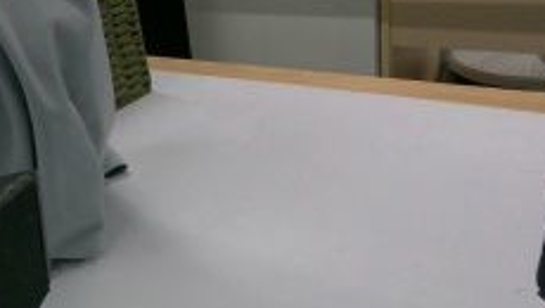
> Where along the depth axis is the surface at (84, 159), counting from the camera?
29.4 centimeters.
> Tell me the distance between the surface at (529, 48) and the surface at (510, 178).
121.6 centimeters.
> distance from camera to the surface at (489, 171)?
36.0 centimeters.
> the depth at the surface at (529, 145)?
38.6 centimeters.
